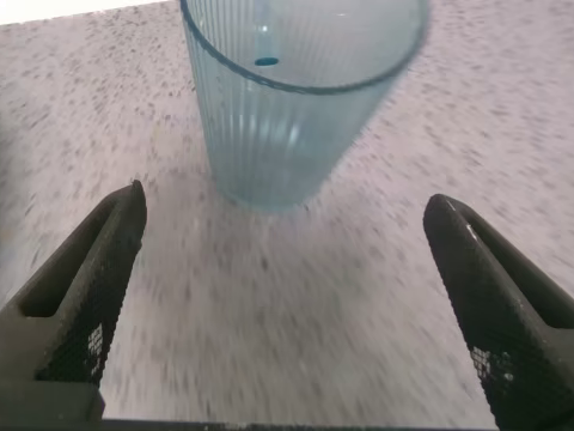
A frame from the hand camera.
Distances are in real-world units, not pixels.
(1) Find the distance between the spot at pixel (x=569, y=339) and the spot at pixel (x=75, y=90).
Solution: 25.6 centimeters
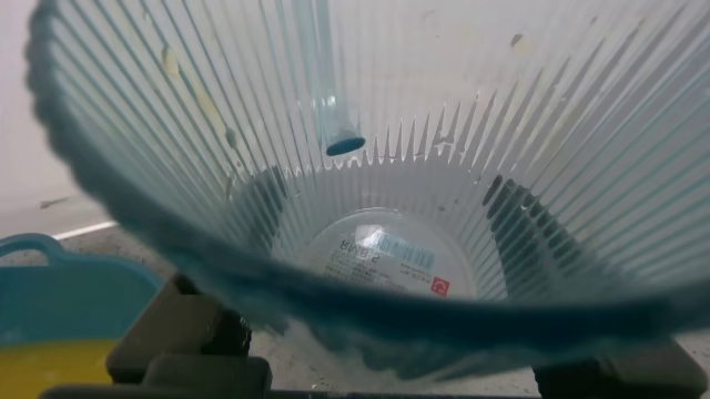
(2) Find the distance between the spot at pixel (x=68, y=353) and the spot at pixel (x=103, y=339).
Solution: 2.5 centimeters
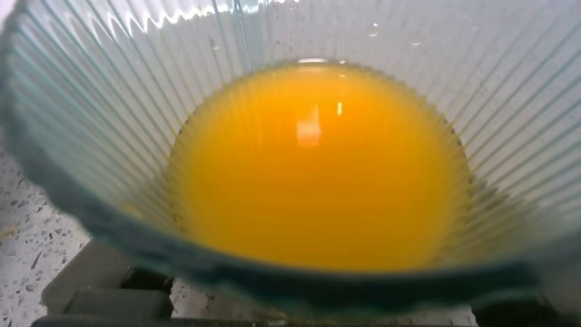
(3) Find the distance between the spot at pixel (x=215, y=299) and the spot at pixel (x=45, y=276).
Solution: 7.4 centimeters
